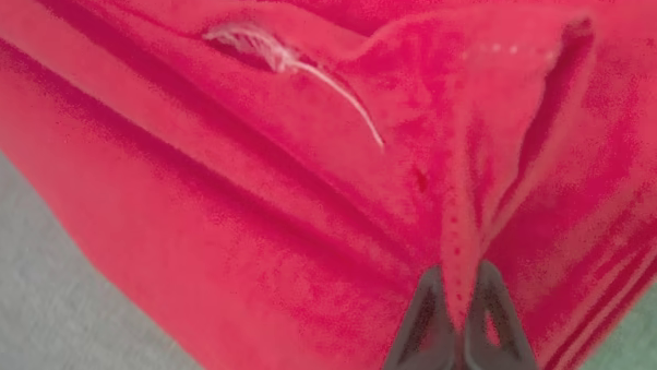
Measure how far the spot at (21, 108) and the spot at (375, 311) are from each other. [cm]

13cm

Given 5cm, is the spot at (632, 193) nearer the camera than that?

no

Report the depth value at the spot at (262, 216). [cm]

15cm

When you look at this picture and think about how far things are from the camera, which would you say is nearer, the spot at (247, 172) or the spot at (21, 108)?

the spot at (247, 172)

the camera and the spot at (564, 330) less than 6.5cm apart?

no

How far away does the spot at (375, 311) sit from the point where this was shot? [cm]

13cm

